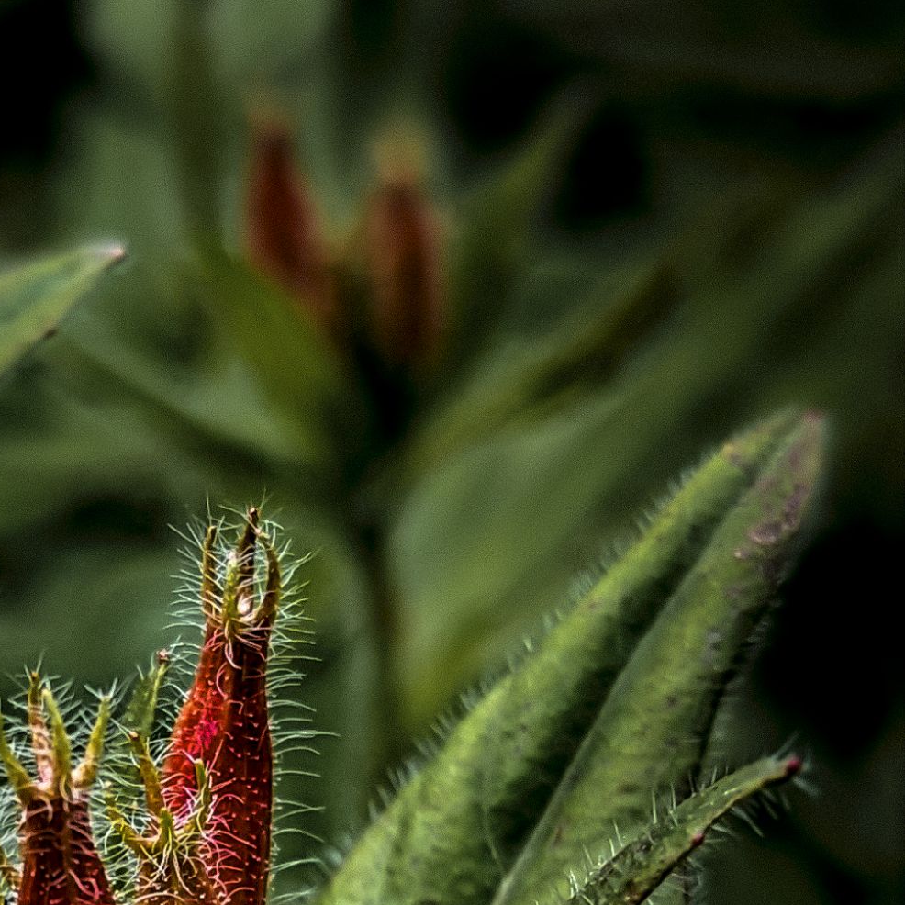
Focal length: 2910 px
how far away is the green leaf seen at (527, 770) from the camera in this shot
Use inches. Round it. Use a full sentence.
The green leaf seen at (527, 770) lies at roughly 4 inches from the camera.
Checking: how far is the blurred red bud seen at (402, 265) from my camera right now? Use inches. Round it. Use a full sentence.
Relative to the camera, the blurred red bud seen at (402, 265) sits at a depth of 6 inches.
